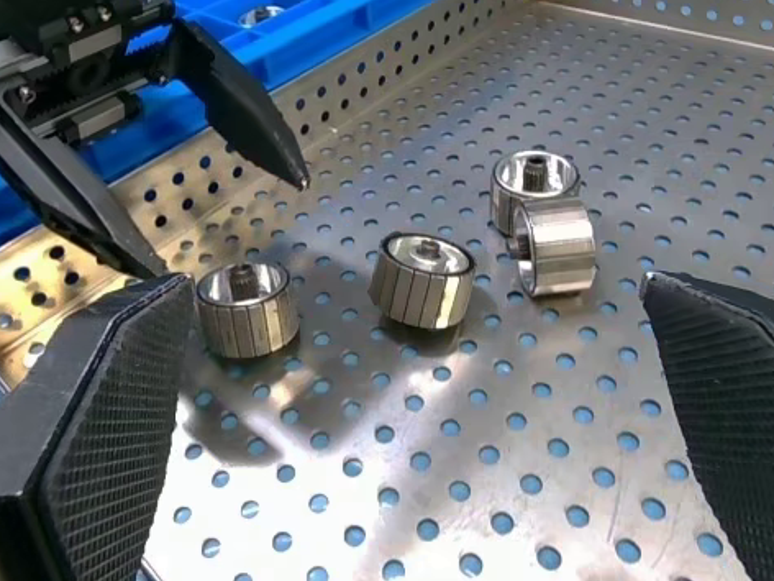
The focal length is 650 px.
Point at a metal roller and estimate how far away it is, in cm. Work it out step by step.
Pixel: (423, 274)
Edges: (375, 269), (469, 292)
Size in the image = √((469 - 375)² + (292 - 269)²) = 97 px
True size ≈ 3.3 cm
Depth = focal length × true size / size in the image = 650 × 3.3 / 97 = 22.1 cm
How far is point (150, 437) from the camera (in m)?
0.078
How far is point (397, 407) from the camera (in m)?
0.214
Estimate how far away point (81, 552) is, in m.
0.060
